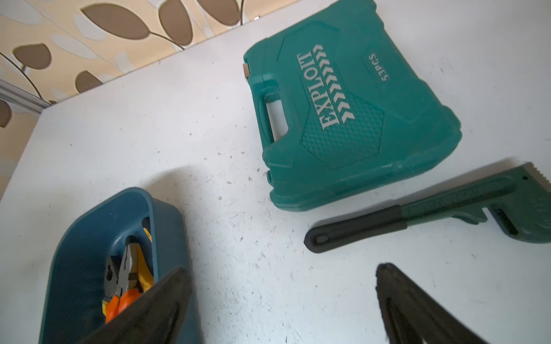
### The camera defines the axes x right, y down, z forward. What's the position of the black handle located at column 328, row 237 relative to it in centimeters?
(5.5, 7.1, 21.6)

